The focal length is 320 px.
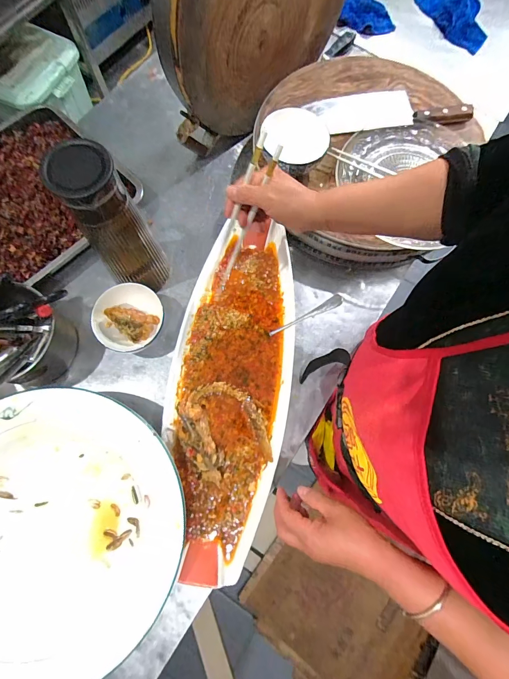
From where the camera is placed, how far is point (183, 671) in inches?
45.87

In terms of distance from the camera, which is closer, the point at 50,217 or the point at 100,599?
the point at 100,599

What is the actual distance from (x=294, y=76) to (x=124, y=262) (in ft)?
1.718

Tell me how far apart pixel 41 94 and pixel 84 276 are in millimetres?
1200

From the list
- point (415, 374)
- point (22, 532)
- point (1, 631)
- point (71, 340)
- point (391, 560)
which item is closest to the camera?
point (415, 374)

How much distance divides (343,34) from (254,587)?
1.664m

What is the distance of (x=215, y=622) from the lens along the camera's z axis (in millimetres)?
1122

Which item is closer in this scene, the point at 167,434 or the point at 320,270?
the point at 167,434

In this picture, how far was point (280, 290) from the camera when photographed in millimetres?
613

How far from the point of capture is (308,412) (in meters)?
0.585

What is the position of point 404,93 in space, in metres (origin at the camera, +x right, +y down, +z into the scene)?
(0.307, -0.505, 0.662)

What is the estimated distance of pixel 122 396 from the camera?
0.577 meters

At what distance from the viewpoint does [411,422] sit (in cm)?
25.1

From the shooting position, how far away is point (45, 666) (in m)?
0.417

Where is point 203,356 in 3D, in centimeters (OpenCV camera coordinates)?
(-9.1, 3.0, 57.4)

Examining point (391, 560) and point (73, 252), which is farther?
point (73, 252)

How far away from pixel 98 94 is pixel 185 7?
57.85 inches

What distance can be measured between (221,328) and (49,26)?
5.131 ft

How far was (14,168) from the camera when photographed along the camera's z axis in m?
0.629

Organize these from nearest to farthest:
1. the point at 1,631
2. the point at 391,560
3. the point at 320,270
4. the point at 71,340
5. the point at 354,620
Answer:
the point at 391,560 < the point at 1,631 < the point at 71,340 < the point at 320,270 < the point at 354,620

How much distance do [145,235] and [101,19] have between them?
1499mm

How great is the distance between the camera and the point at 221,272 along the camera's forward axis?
62.2cm

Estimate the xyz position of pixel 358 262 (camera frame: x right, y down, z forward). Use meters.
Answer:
(0.203, -0.151, 0.631)
